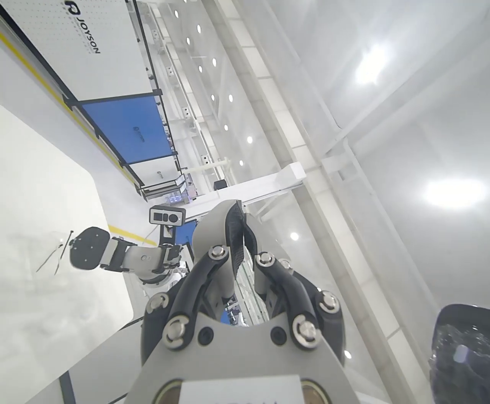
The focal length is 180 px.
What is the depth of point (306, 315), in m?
0.063
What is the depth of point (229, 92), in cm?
393.7
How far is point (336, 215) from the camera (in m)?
2.723
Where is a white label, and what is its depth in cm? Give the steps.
Pixel: (271, 389)
Edges: (181, 389), (301, 389)
Apparent size = 301 - 181 = 120 px
Physical size ≈ 3.2 cm
Distance from the camera = focal length × physical size / apparent size = 180 × 3.2 / 120 = 4.8 cm
